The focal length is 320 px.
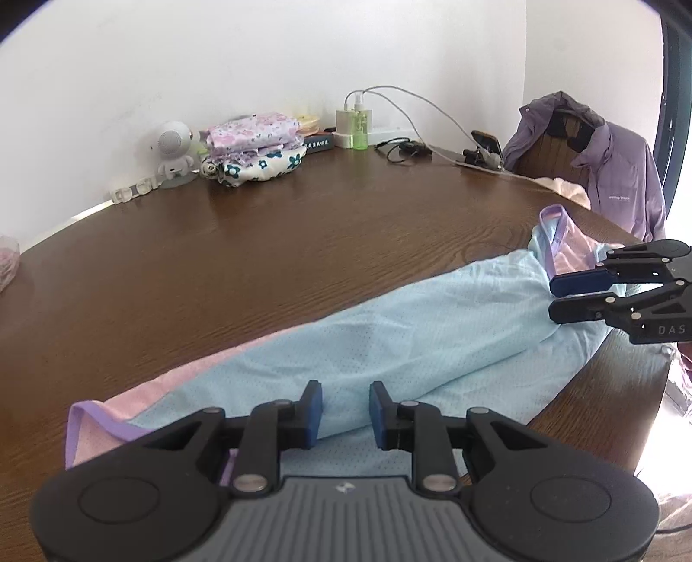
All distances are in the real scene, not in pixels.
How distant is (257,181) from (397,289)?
370 millimetres

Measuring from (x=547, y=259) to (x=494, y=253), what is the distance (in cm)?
5.8

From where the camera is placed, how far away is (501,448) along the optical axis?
7.0cm

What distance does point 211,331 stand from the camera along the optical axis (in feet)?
0.74

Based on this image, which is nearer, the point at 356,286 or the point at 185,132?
the point at 356,286

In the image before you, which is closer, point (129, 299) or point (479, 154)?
point (129, 299)

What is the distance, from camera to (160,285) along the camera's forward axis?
27.7cm

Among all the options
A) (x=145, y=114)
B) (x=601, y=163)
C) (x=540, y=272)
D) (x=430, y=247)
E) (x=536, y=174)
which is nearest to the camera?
(x=540, y=272)

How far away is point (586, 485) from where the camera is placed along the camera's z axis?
0.05 metres

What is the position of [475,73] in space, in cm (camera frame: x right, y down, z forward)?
(44.1, -81.9, 80.4)

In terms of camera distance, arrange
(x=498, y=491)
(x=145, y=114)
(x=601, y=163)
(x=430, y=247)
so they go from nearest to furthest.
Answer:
(x=498, y=491), (x=430, y=247), (x=145, y=114), (x=601, y=163)

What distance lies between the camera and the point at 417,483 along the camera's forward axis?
0.06 meters

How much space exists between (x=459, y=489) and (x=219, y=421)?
2.61 inches

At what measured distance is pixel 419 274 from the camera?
27.4 cm

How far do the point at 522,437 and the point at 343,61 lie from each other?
84.1 centimetres

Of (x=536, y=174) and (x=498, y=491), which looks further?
(x=536, y=174)

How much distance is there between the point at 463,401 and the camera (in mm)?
169

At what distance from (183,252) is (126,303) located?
0.09 metres

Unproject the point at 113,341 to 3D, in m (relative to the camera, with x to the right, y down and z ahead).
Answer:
(-0.196, 0.024, 0.220)

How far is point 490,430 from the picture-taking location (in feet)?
0.26

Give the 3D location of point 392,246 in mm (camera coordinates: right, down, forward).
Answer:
(46, -66, 310)

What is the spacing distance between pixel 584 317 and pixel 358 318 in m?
0.16

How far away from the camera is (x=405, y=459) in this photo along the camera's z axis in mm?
149
